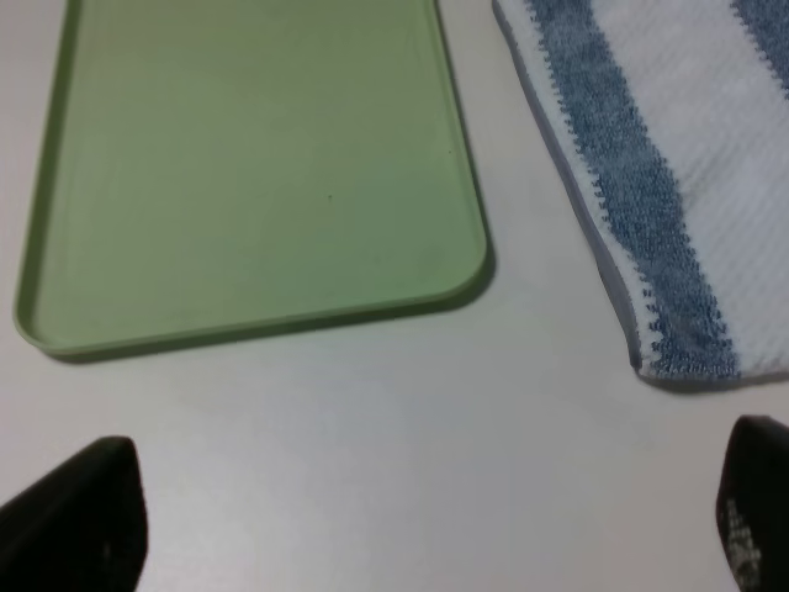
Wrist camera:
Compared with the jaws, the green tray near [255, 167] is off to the left.
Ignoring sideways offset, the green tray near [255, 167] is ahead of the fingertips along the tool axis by 14 in.
